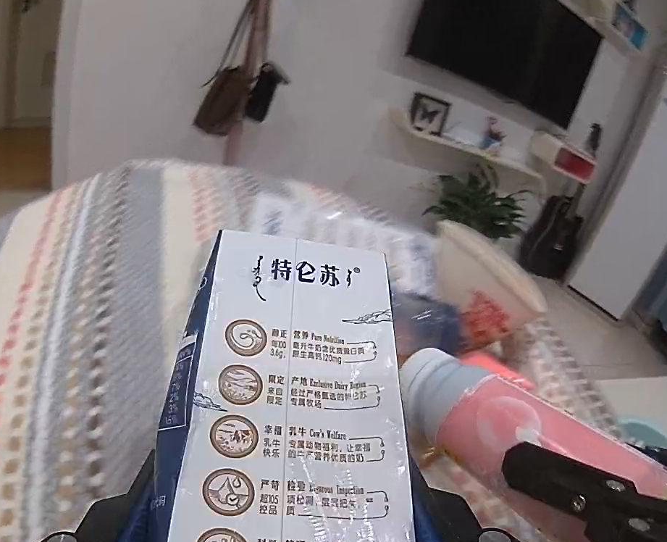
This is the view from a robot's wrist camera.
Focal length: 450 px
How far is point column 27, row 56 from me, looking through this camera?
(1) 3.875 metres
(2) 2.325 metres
2
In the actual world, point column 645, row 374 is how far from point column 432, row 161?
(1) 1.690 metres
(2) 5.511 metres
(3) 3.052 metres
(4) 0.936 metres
1
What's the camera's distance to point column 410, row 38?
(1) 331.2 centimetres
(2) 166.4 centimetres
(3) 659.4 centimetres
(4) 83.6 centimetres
2
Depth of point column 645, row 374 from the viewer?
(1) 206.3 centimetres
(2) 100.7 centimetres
1
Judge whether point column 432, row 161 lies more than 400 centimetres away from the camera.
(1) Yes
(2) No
2
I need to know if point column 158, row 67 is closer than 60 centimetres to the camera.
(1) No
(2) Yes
1
